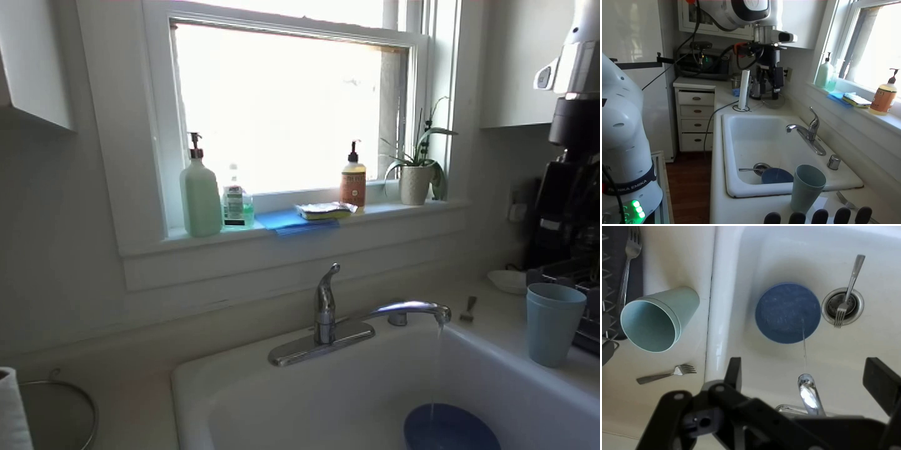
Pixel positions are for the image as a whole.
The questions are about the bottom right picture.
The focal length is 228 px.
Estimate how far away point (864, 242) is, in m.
0.549
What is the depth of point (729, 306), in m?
0.465
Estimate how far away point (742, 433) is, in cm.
9.6
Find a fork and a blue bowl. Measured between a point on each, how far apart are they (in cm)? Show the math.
Fork: pixel (848, 293), depth ≈ 61.6 cm
Blue bowl: pixel (788, 313), depth ≈ 59.2 cm
Gap across the image ≈ 17.5 cm
Depth gap = 61.6 − 59.2 = 2.4 cm
Straight-line distance = √(gap across the image² + depth gap²) = √(17.5² + 2.4²) = 17.7 cm
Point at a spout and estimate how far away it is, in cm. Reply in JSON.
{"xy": [811, 396], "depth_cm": 37.9}
